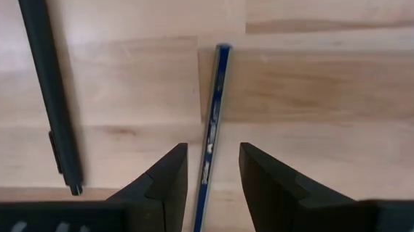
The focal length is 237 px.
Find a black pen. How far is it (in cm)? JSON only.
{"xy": [46, 90], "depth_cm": 11.7}
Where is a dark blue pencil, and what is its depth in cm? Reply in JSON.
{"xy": [213, 119], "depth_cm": 12.2}
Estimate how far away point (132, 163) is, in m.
0.137
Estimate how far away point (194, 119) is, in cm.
12.3
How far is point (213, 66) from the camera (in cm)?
11.1
